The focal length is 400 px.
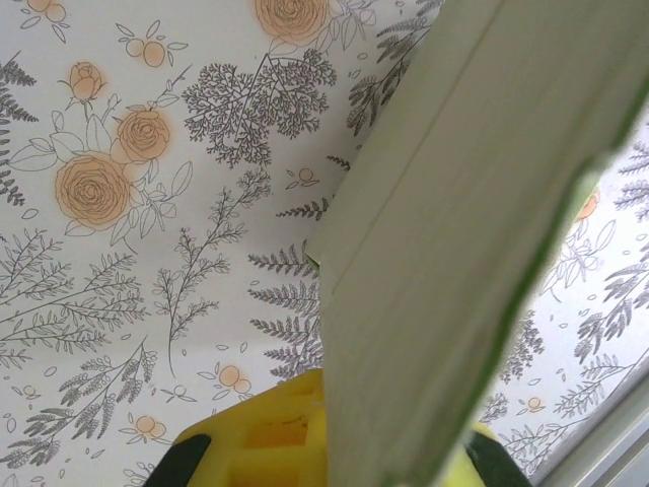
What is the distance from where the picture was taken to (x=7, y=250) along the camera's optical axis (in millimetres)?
215

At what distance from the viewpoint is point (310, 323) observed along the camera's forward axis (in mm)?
234

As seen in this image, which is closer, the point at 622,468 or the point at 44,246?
the point at 44,246

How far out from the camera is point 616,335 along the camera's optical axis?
0.821 ft

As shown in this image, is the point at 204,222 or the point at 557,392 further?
the point at 557,392

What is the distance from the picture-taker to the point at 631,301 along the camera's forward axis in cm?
24.8

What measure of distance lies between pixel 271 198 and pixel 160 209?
61 millimetres

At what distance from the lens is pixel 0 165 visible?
8.24 inches

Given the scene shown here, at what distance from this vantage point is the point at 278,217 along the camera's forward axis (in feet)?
0.736

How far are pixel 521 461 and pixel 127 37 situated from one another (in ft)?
1.136

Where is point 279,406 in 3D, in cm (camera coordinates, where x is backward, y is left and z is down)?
(-7.3, 0.9, 3.0)

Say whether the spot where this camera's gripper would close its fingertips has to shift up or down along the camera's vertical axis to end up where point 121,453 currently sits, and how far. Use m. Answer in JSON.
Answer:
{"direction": "down", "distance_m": 0.091}

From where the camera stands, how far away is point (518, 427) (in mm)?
253

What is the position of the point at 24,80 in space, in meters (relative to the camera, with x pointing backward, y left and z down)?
(-0.205, 0.159, -0.086)

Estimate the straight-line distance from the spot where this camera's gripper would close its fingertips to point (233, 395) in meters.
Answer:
0.163

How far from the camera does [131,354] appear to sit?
0.227m

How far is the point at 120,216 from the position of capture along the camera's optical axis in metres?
0.217

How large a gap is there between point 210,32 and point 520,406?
0.289 metres

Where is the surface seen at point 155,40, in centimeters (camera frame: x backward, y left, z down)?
(-20.8, 9.2, -10.8)

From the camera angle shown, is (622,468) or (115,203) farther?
(622,468)

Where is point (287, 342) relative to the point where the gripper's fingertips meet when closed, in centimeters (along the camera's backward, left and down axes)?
(-14.0, 2.6, 2.4)

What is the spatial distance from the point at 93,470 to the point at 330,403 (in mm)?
238

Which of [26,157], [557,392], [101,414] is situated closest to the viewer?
[26,157]

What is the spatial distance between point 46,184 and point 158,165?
0.201 ft

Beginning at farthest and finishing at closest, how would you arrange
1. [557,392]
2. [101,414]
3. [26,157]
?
1. [557,392]
2. [101,414]
3. [26,157]

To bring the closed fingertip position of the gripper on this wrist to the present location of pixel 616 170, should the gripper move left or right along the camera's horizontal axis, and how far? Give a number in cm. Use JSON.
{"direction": "right", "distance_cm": 17.3}
